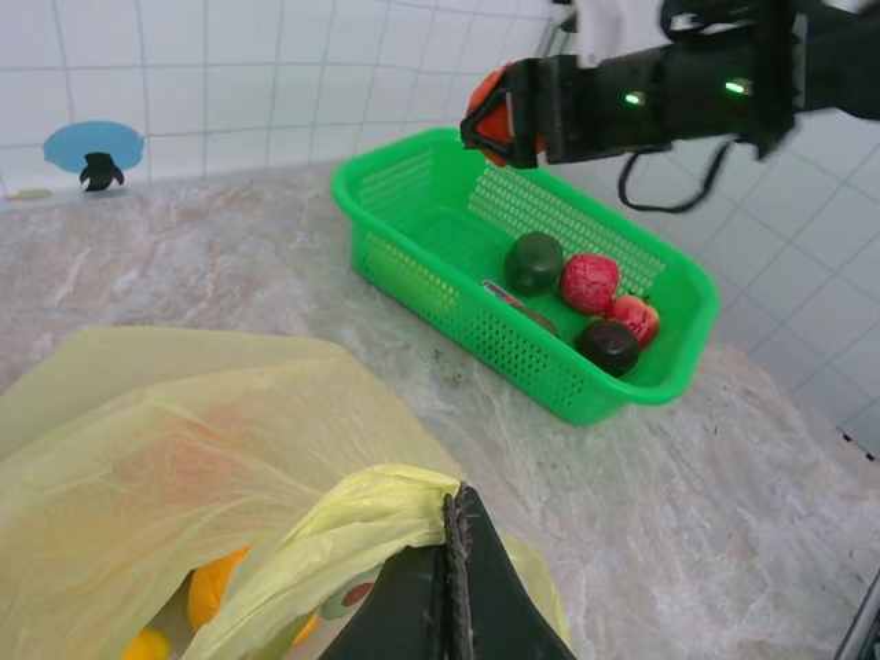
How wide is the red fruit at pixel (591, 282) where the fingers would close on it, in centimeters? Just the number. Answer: 5.9
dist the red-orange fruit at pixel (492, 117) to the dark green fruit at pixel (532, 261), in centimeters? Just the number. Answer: 21.9
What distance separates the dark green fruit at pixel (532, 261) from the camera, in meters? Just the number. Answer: 0.585
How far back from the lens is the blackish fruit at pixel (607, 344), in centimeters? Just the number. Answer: 52.2
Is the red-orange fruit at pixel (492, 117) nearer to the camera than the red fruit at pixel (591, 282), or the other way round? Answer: red-orange fruit
